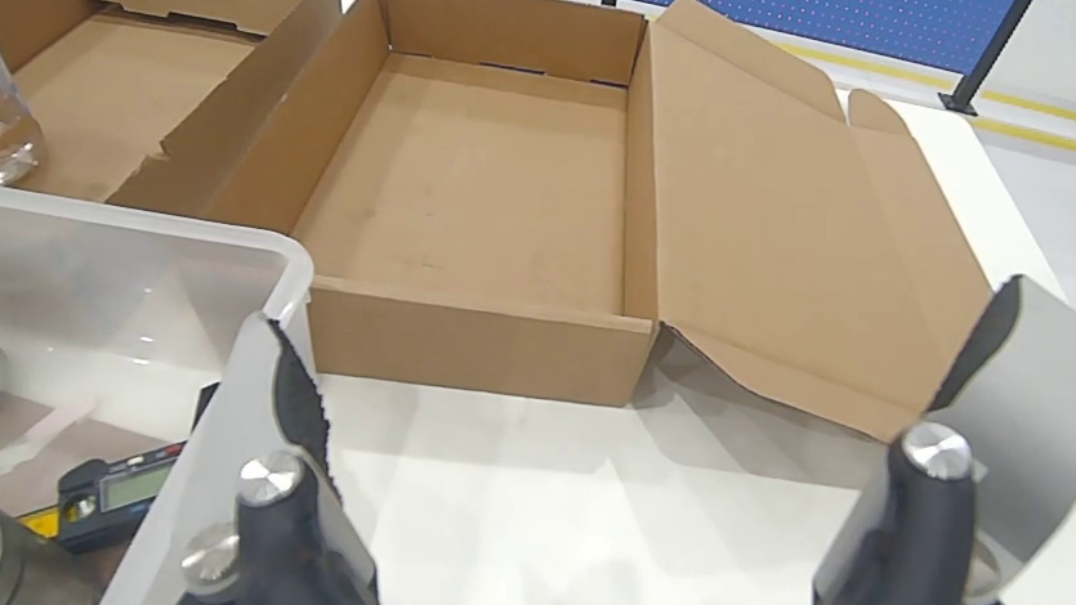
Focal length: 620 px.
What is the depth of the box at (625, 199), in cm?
40.1
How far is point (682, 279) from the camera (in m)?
0.30
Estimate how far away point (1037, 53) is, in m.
2.30
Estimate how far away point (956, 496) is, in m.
0.07
